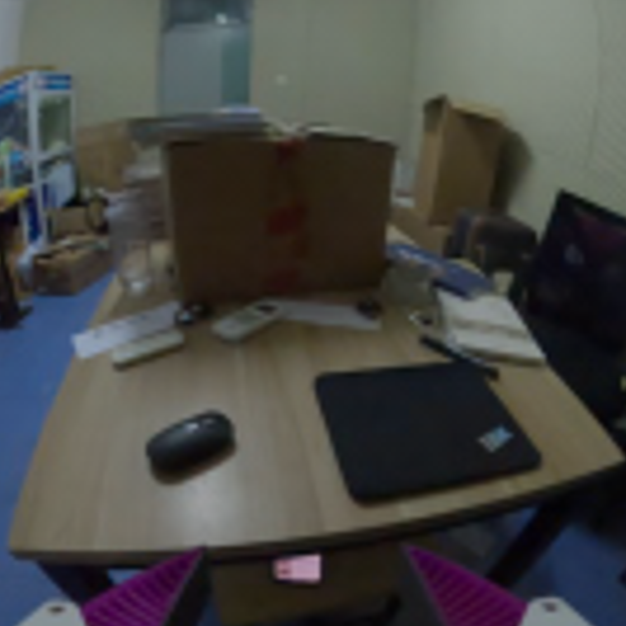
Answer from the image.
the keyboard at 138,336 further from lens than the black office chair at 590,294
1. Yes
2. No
2. No
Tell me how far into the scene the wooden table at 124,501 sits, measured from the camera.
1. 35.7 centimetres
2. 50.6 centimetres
1. 35.7 centimetres
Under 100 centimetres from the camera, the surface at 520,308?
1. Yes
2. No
2. No
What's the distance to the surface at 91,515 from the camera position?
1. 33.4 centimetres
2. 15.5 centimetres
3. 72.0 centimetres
1. 33.4 centimetres
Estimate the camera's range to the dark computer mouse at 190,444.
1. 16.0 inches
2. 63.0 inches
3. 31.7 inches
1. 16.0 inches
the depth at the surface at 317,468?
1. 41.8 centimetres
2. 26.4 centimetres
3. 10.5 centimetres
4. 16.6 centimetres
1. 41.8 centimetres
